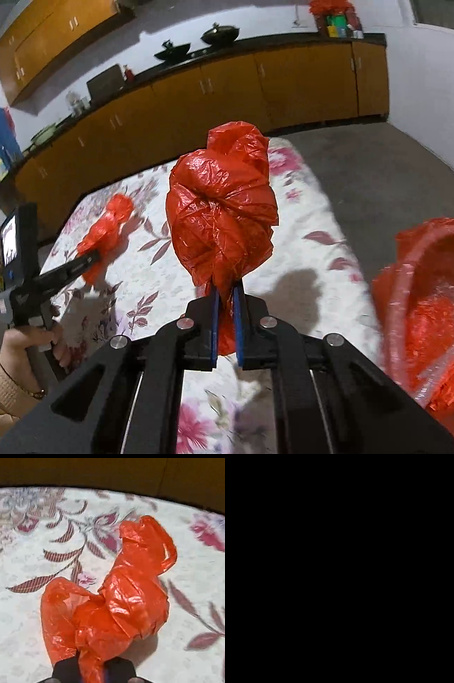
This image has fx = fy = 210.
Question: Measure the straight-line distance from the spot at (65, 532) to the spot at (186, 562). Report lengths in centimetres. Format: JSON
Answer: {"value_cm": 13.8}

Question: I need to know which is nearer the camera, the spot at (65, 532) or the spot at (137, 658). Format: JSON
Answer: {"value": "spot at (137, 658)"}

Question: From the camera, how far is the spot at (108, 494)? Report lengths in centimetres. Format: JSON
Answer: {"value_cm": 30.7}

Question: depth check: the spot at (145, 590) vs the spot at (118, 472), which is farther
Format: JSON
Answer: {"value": "spot at (118, 472)"}

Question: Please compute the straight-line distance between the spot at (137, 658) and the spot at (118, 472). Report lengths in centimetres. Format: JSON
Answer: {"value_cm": 147.4}

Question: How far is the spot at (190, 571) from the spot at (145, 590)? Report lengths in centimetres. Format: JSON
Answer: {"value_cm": 12.3}

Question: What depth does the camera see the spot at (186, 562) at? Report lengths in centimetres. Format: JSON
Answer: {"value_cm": 22.6}

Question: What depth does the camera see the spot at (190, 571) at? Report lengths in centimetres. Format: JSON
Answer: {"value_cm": 21.7}

